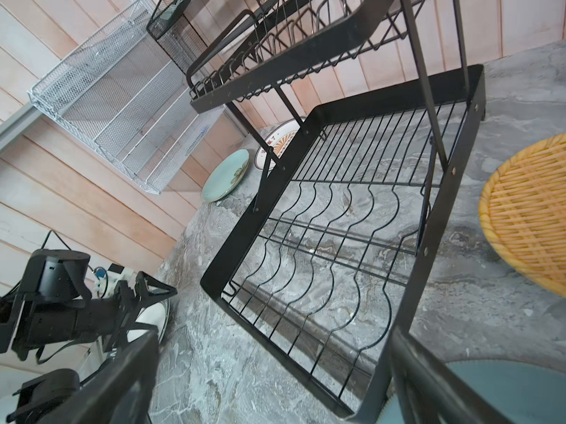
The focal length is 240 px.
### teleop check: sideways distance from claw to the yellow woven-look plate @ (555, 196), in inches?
For the yellow woven-look plate @ (555, 196): 10.9 in right.

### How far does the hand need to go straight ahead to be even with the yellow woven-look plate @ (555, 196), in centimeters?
14.7 cm more.

